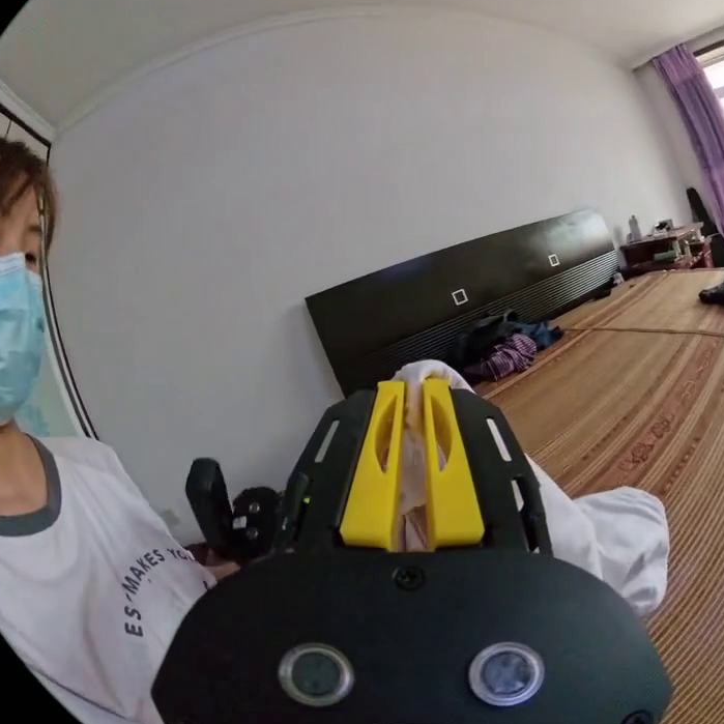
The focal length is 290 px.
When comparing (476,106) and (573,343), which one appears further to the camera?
(476,106)

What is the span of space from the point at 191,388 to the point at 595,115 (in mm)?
4005

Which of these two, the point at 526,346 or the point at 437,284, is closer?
the point at 526,346

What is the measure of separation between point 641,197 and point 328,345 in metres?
3.379

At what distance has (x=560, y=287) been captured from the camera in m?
1.675

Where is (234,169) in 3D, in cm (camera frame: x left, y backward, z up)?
(76.0, -136.5, 104.5)

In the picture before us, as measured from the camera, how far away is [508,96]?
1.465 m

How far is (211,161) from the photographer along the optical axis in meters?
1.339

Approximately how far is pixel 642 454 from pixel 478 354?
915 millimetres

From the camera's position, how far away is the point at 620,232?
1.762 m

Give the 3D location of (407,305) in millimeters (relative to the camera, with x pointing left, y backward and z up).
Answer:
(-246, -1568, 311)

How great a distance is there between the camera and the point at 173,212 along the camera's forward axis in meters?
1.352

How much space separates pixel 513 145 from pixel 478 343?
5.068ft

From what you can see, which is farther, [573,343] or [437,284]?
[437,284]

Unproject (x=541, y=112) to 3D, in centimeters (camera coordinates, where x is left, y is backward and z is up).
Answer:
(-135.7, -151.2, 202.9)

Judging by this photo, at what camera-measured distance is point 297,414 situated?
1538 millimetres

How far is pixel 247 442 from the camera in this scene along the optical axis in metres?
1.516

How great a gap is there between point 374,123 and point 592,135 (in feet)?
7.007

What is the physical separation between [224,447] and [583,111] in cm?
393.1

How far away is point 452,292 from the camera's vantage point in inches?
62.89

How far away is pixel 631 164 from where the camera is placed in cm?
169.5
